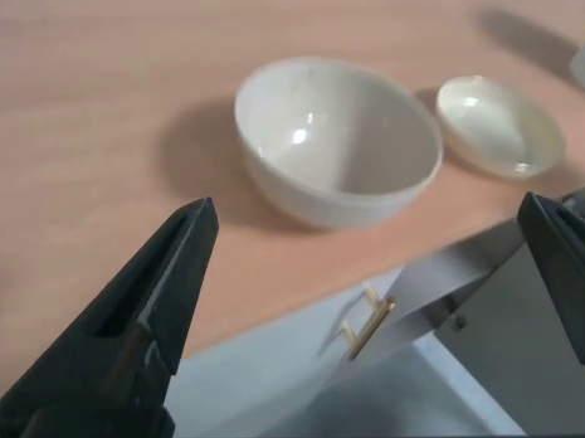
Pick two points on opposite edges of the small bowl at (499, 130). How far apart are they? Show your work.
True span ≈ 14.5 cm
Opposite edges: (436, 102), (560, 158)
Span in the image = √((560 - 436)² + (158 - 102)²) = 136 px
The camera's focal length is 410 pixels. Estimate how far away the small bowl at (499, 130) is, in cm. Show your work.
Distance from the camera = focal length · true span / span in the image = 410 · 14.5 / 136 = 43.7 cm
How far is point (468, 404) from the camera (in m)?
1.097
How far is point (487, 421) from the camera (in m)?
1.080
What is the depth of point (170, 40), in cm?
41.7
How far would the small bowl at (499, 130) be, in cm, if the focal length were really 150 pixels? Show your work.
Distance from the camera = focal length · true span / span in the image = 150 · 14.5 / 136 = 16.0 cm
